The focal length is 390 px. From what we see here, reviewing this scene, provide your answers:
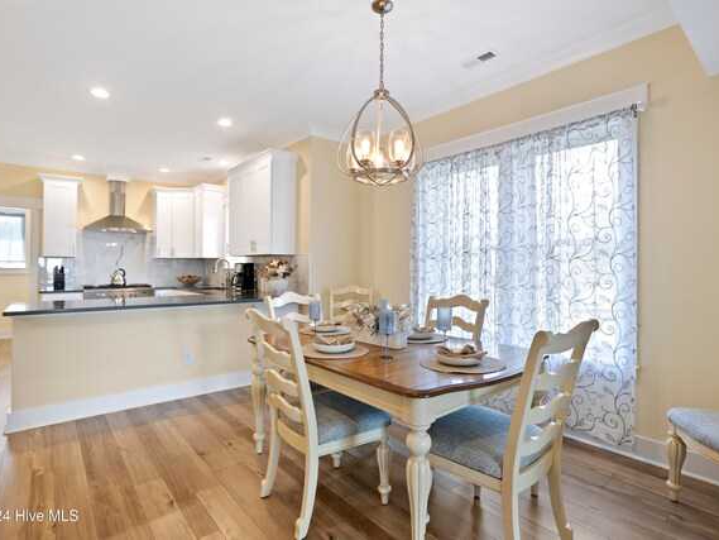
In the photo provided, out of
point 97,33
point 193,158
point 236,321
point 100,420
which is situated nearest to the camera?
point 97,33

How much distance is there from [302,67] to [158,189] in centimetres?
419

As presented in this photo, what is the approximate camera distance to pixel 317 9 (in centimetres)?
232

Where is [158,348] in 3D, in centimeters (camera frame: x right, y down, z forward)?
(-181, 71, 355)

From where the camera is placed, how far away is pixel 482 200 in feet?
10.3

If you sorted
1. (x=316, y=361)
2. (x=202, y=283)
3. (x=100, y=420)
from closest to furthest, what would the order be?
(x=316, y=361) → (x=100, y=420) → (x=202, y=283)

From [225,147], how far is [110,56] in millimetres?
2137

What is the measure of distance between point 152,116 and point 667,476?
199 inches

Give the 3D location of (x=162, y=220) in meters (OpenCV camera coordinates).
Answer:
(-3.11, -0.78, 6.22)

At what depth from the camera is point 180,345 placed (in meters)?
3.66

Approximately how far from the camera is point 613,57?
2528 millimetres

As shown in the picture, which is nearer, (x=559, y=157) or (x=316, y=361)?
(x=316, y=361)

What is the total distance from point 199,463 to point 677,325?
9.87 feet

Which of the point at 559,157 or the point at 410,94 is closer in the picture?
the point at 559,157

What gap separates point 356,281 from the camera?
4.51 m

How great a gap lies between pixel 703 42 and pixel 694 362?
5.61ft

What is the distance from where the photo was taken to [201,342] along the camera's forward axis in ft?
12.4

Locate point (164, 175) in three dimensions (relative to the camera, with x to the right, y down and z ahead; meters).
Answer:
(-3.19, -1.56, 6.46)

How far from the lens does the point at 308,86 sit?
3.30 metres

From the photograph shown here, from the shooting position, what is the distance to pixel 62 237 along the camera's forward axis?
567 cm

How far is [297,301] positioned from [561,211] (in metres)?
2.00

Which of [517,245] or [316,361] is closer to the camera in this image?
[316,361]

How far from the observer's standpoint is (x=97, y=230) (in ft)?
19.9
